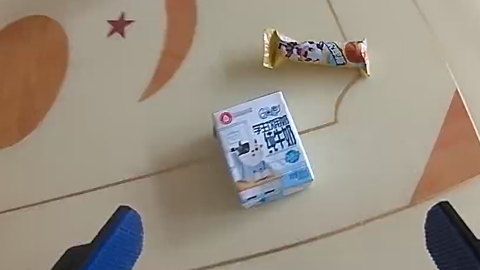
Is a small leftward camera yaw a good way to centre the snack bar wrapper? no
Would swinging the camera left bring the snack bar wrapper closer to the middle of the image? no
